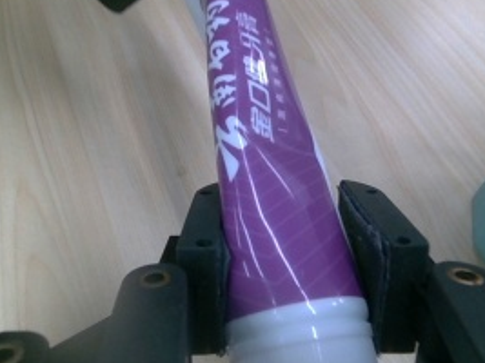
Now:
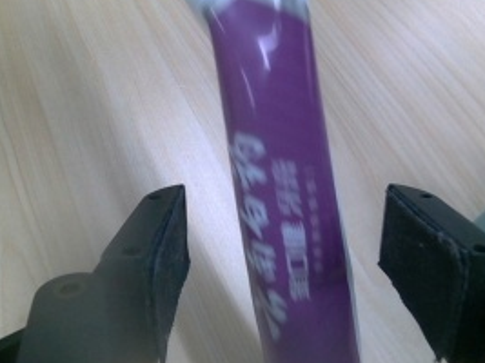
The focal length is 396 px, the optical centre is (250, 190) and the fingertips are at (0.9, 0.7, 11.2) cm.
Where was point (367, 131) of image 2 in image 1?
[379, 95]
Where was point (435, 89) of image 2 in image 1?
[448, 57]
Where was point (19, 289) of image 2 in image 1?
[31, 230]
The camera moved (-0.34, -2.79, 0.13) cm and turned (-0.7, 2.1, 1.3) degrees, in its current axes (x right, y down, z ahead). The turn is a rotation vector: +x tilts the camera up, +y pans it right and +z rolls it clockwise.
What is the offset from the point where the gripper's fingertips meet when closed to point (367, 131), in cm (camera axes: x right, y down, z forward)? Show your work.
In image 1: (379, 95)
Lens distortion: small
Without the rotation = (379, 95) rotated by (0.7, -2.1, -1.3) degrees = (361, 88)
Disparity in y = 88 - 131 = -43 px
Pixels from centre = 88 - 190 = -102 px
Depth = (focal length * move down - pixels from centre * move ahead) / disparity = (396 * (-2.79) - (-102) * 0.13) / (-43) = (-1104.84 - (-13.26)) / (-43) = -1091.58 / (-43) = 25.4 cm
Right of the camera = (x - centre x) * depth / focal length = (367 - 250) * 25.4 / 396 = 7.5 cm
Down from the camera = (y - centre y) * depth / focal length = (131 - 190) * 25.4 / 396 = -3.8 cm
Offset = (right, down, depth) - fingertips = (7.5, -3.8, 25.4) - (0.9, 0.7, 11.2) = (6.6, -4.5, 14.2) cm
Would the fingertips close on that exact spot? no
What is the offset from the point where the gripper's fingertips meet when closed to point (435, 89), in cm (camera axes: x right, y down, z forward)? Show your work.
In image 1: (448, 57)
Lens distortion: small
Without the rotation = (448, 57) rotated by (0.7, -2.1, -1.3) degrees = (428, 50)
Disparity in y = 50 - 89 = -39 px
Pixels from centre = 50 - 190 = -140 px
Depth = (focal length * move down - pixels from centre * move ahead) / disparity = (396 * (-2.79) - (-140) * 0.13) / (-39) = (-1104.84 - (-18.2)) / (-39) = -1086.64 / (-39) = 27.9 cm
Right of the camera = (x - centre x) * depth / focal length = (435 - 250) * 27.9 / 396 = 13.0 cm
Down from the camera = (y - centre y) * depth / focal length = (89 - 190) * 27.9 / 396 = -7.1 cm
Offset = (right, down, depth) - fingertips = (13.0, -7.1, 27.9) - (0.9, 0.7, 11.2) = (12.1, -7.8, 16.7) cm
Would the fingertips close on that exact spot? no
